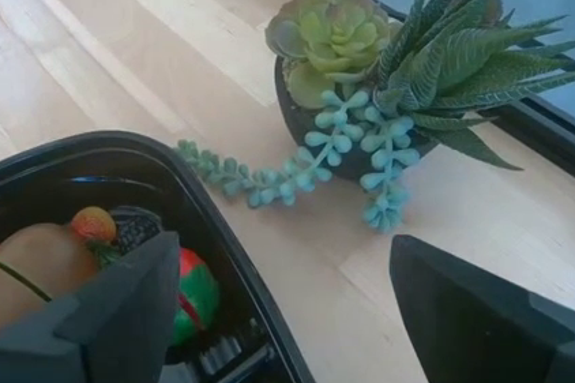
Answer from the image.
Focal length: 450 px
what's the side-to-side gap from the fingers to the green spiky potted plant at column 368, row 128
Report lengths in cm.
4.6 right
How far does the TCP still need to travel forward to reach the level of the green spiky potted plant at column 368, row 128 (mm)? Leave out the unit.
112
